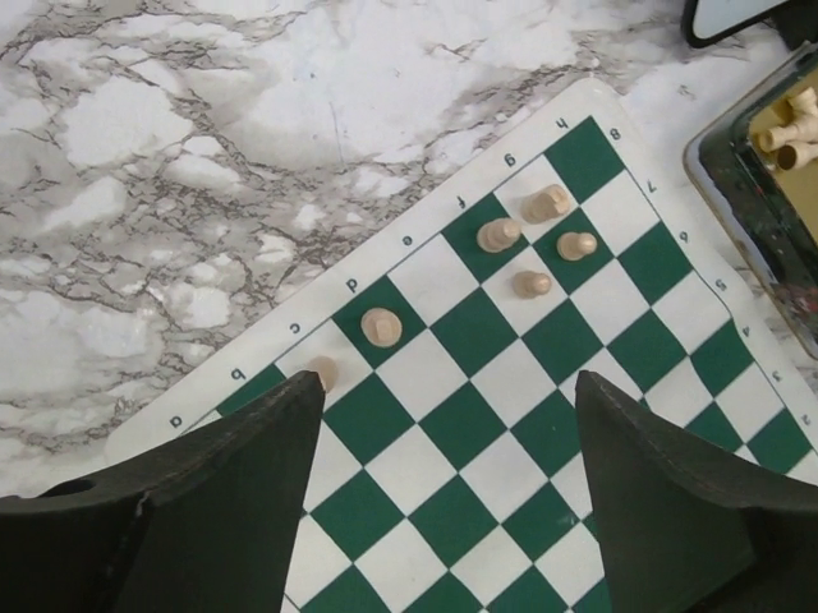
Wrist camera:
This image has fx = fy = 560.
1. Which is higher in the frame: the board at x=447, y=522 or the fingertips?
The fingertips are higher in the frame.
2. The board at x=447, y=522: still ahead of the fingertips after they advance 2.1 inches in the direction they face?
nope
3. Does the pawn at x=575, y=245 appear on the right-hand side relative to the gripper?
yep
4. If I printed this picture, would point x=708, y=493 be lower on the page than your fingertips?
Yep.
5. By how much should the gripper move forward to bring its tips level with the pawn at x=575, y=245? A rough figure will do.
14 centimeters along the approach axis.
